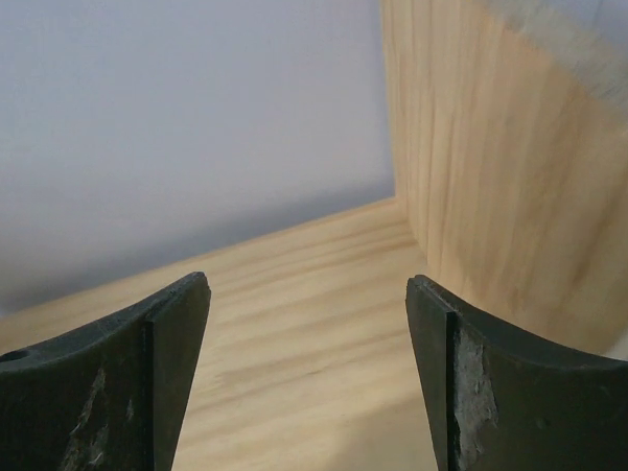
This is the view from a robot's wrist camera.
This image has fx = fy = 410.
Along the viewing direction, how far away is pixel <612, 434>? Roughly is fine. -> 52 millimetres
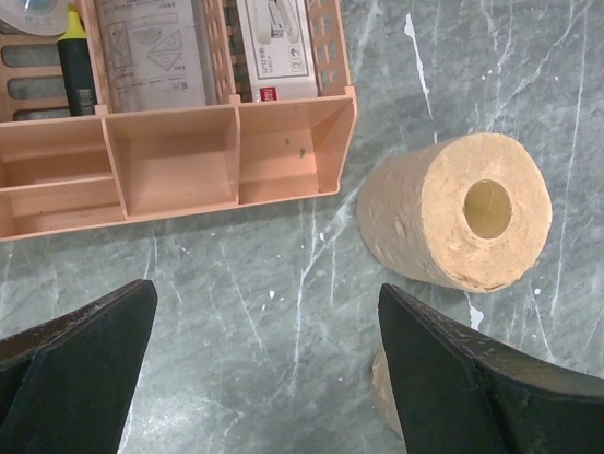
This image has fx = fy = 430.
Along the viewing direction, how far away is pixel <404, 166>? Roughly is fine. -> 329 millimetres
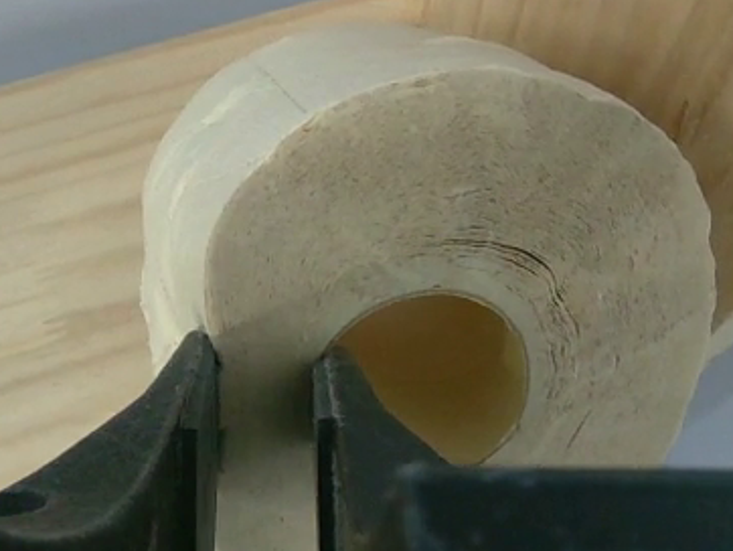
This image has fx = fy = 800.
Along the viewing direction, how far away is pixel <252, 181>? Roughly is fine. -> 116 millimetres
